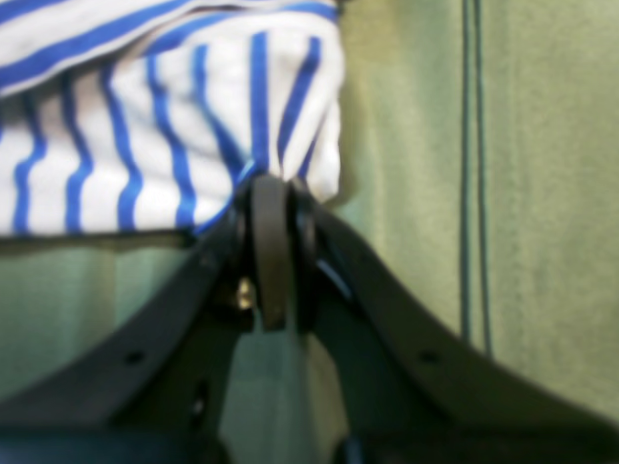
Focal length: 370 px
distance camera to the spot at (451, 141) ... 12.7 cm
sensor-to-spot at (33, 176) distance ... 11.6 cm
lens-to-spot at (18, 333) distance ... 12.3 cm
the spot at (203, 132) depth value ... 11.5 cm
Distance (the spot at (409, 141), the spot at (33, 176)) ... 12.8 cm
